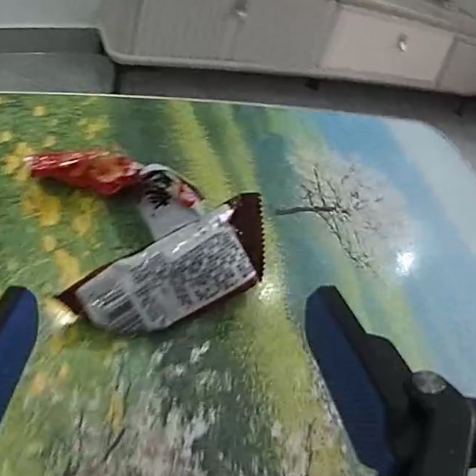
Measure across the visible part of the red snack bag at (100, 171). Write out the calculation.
True size ≈ 6.1 cm
Endpoints: (37, 154), (137, 181)
Apparent size = √((137 − 37)² + (181 − 154)²) = 104 px
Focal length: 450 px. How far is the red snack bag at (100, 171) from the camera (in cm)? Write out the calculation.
Depth = focal length × true size ÷ apparent size = 450 × 6.1 ÷ 104 = 26.4 cm
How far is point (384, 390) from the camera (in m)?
0.070
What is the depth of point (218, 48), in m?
1.205
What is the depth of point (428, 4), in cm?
146.2
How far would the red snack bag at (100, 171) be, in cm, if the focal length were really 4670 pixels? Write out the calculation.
Depth = focal length × true size ÷ apparent size = 4670 × 6.1 ÷ 104 = 273.9 cm
